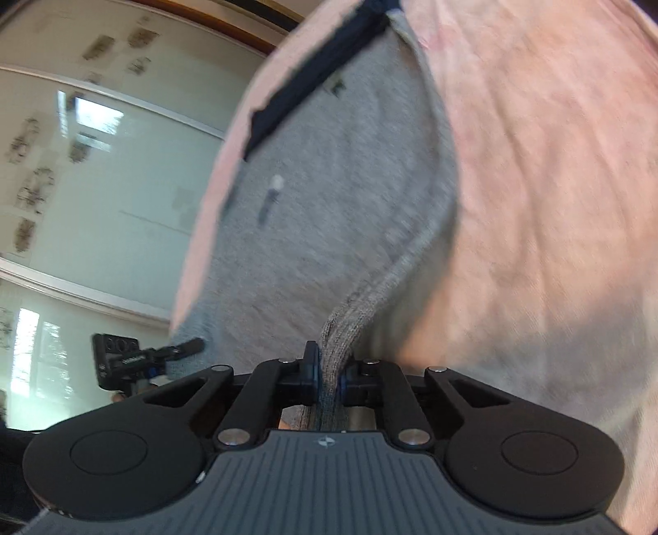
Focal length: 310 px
1. I want the one farther from the camera, the surface at (420,311) or the surface at (356,212). Format: JSON
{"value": "surface at (356,212)"}
2. Of the surface at (256,258) and the surface at (110,187), which sits deeper in the scene? Format: JSON
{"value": "surface at (110,187)"}
3. distance the surface at (356,212) and the surface at (110,187)
Give it in cm. Format: JSON
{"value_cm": 100.7}
4. What is the depth value of the surface at (550,397), in cm? Format: JSON
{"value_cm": 8.5}
5. What's the camera's distance to the surface at (488,235), in cm? Format: JSON
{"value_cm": 12.6}
6. How far back from the lens is the surface at (358,45), in cm? Format: JSON
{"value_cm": 28.8}
